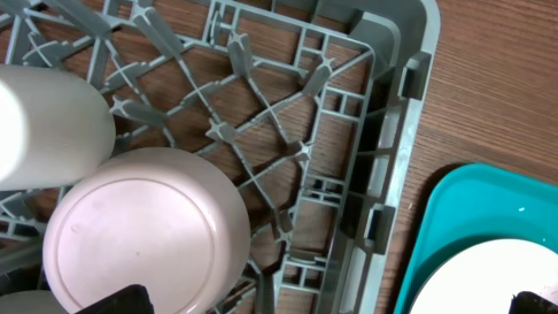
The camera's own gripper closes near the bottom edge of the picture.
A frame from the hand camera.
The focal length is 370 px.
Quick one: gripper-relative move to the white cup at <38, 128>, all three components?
13.8 cm to the left, 1.5 cm up, 9.5 cm forward
